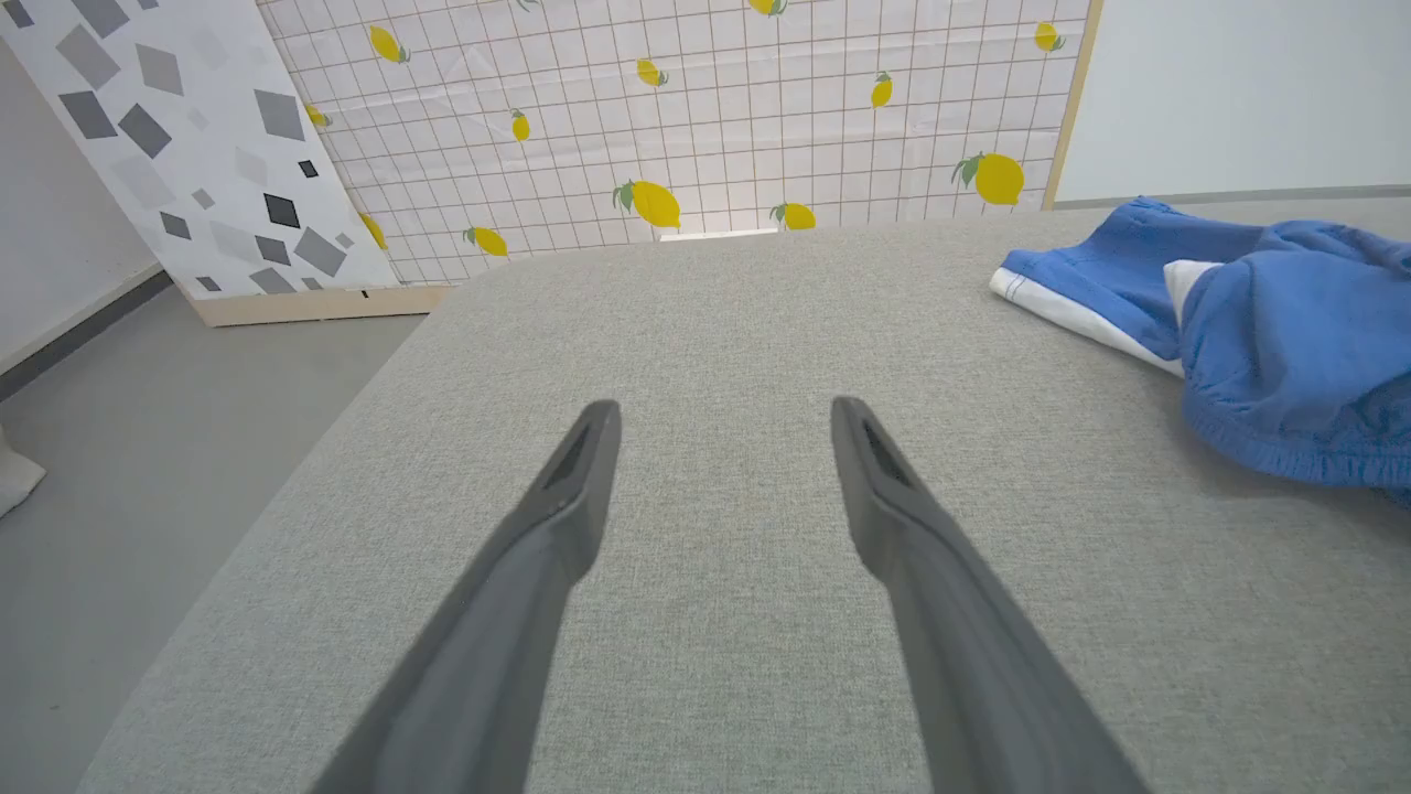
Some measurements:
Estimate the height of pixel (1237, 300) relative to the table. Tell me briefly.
Its height is 2.2 inches.

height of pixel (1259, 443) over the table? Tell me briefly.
Its height is 1.1 inches.

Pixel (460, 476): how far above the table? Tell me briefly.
Its height is 0.0 inches.

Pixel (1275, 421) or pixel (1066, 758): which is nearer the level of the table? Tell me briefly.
Pixel (1275, 421) is lower.

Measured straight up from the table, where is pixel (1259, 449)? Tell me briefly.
Its height is 1.0 inches.

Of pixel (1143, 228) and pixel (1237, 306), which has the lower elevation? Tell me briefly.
It's pixel (1143, 228).

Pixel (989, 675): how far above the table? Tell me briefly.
It's 5.8 inches up.

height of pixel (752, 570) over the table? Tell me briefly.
It's 0.0 inches up.

